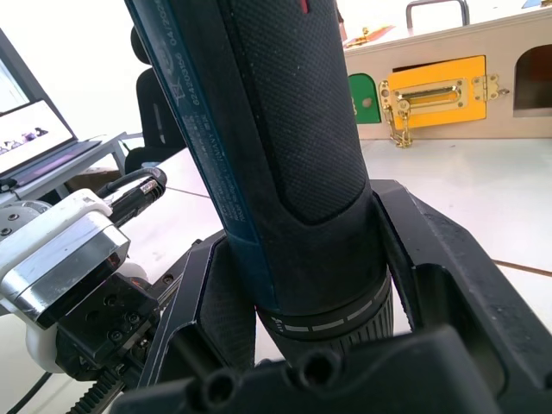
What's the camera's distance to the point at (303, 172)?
2.4 in

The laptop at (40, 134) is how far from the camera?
50.1 in

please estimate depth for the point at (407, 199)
2.9 in

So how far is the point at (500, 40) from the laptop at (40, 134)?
57.8 in

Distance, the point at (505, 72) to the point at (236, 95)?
15.7 in

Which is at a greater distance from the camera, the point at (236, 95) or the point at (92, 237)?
The point at (92, 237)

